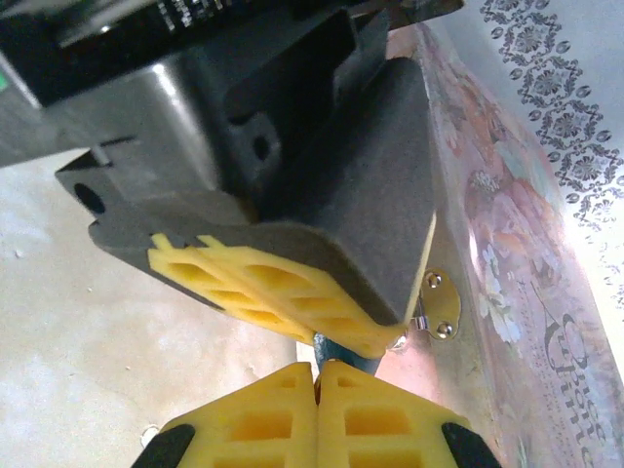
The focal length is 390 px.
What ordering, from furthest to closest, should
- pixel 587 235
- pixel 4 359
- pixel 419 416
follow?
pixel 587 235 > pixel 4 359 > pixel 419 416

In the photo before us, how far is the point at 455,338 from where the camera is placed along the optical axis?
4.58 inches

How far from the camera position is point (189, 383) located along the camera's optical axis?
0.140 m

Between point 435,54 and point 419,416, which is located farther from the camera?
point 435,54

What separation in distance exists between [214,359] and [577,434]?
143 mm

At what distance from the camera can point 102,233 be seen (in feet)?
0.218

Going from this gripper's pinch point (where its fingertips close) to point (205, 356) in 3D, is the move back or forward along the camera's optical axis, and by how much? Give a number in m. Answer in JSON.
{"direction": "forward", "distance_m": 0.054}

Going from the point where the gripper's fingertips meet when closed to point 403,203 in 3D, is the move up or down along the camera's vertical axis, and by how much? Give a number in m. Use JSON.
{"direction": "up", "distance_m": 0.042}

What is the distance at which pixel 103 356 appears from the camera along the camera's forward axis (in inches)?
4.91

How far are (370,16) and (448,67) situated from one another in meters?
0.122

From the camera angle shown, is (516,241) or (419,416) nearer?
(419,416)

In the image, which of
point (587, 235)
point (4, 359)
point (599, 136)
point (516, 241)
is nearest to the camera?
point (4, 359)

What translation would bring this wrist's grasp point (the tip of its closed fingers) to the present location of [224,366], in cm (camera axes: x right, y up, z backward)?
(-3.5, -1.5, -5.9)

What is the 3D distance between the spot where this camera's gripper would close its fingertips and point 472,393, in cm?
5.2

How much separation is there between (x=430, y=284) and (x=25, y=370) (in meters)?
0.123

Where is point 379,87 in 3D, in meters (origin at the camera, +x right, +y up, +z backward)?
(0.013, 0.028, -0.071)

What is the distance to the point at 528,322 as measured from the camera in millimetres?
145

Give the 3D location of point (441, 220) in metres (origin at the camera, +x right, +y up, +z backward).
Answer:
(0.043, 0.006, -0.127)

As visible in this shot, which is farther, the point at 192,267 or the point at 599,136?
the point at 599,136

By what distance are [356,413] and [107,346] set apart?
3.70 inches

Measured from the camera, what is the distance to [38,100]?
42 mm

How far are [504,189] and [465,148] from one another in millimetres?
29

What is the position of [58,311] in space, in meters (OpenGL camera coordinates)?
(-0.080, -0.023, -0.120)

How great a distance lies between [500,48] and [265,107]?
1.866 feet

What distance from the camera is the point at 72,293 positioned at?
4.89 inches

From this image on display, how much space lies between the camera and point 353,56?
64 mm

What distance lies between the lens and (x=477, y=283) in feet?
0.411
